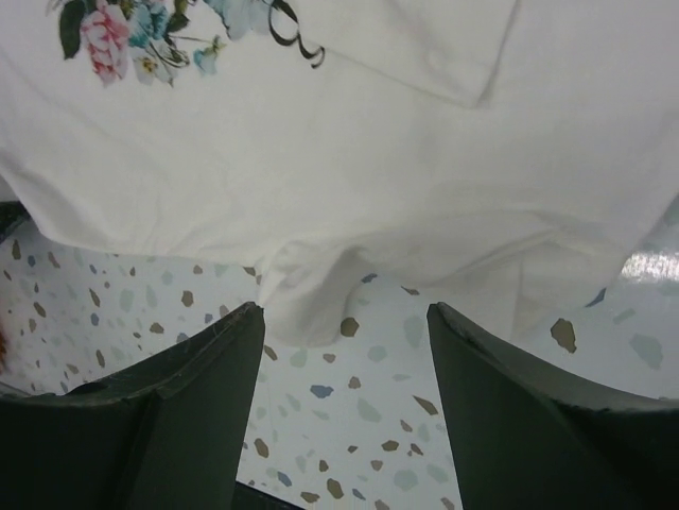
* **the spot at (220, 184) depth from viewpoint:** 28 cm
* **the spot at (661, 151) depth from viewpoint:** 17 cm
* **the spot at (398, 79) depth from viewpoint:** 21 cm
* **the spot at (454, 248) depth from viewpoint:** 22 cm
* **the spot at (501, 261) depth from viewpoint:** 22 cm
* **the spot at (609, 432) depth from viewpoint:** 5 cm
